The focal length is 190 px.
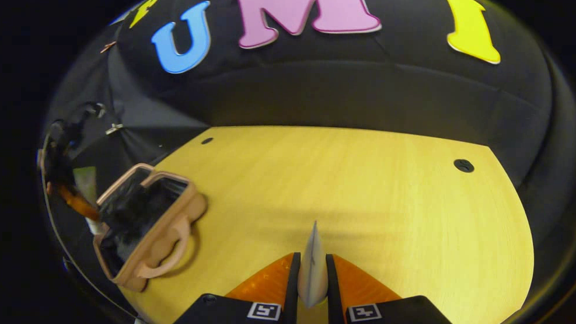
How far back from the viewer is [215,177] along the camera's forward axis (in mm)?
465

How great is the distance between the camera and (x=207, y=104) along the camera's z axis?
0.678m

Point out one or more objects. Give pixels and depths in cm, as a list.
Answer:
- thin white packet (313, 264): 10.0 cm
- suitcase (161, 235): 25.7 cm

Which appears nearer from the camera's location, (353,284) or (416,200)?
(353,284)

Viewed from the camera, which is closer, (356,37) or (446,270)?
(446,270)

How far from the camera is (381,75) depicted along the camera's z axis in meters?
0.358

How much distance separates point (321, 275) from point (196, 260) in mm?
266

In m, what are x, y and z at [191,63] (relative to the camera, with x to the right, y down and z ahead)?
(-0.353, -0.397, 0.506)

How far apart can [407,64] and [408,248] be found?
422 millimetres

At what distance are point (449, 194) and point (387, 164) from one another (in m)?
0.148

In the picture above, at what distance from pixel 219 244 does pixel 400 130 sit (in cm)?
52.7

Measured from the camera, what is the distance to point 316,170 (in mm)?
385

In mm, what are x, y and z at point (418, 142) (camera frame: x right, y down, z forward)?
(328, -63, 388)

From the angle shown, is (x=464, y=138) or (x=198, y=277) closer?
(x=198, y=277)

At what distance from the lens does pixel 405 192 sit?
27.1cm

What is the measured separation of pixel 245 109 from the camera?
0.635 meters

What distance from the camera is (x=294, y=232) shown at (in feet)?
0.870

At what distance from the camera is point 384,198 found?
277mm
